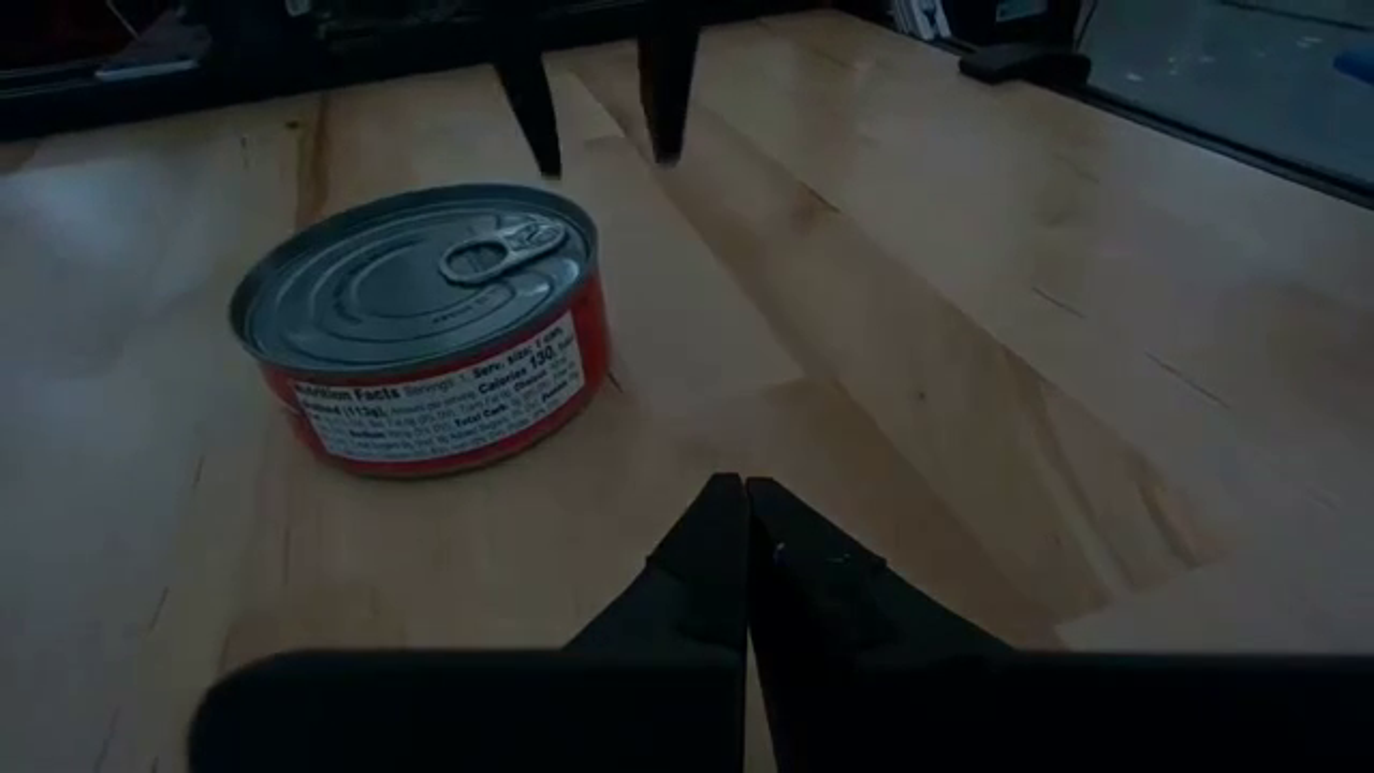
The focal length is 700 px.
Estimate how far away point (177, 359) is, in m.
0.200
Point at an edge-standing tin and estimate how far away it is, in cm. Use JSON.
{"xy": [417, 318], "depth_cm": 15.1}
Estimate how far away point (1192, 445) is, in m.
0.149
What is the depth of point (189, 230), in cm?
26.7
